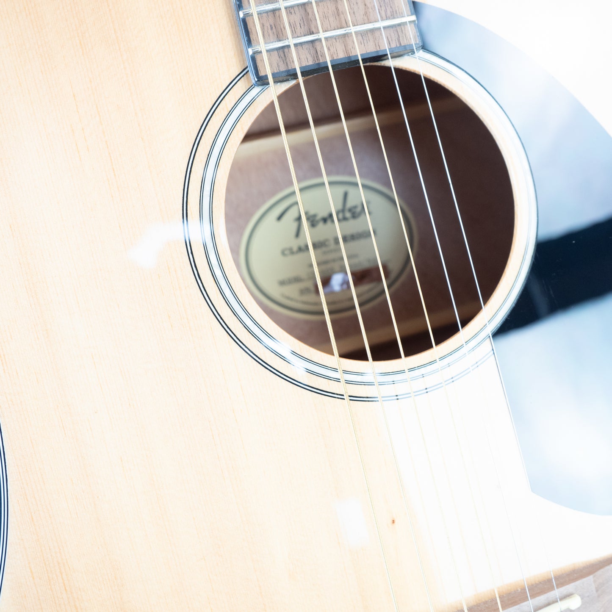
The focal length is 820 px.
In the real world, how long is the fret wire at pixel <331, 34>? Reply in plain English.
4.8 centimeters, roughly.
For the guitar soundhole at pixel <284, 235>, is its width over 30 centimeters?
no
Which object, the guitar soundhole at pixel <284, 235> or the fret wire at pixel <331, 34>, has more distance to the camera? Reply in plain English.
That's the guitar soundhole.
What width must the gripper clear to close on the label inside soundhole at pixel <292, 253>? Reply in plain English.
Just about 6.8 centimeters.
